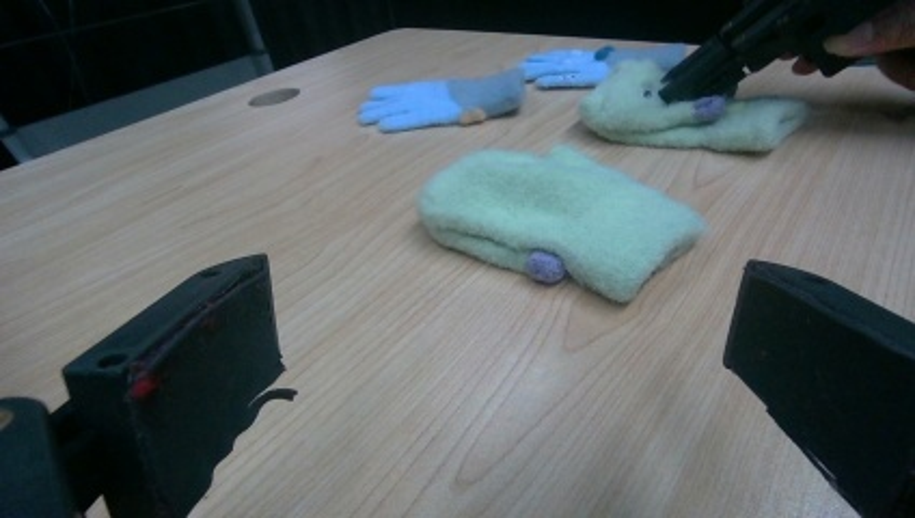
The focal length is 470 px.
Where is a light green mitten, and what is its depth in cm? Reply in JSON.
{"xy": [516, 208], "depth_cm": 20.3}
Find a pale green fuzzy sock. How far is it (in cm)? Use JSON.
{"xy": [713, 124], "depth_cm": 26.5}
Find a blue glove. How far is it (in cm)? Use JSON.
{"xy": [570, 67], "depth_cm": 38.1}
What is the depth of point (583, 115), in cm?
28.7
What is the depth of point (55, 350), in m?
0.196
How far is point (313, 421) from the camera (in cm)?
15.3
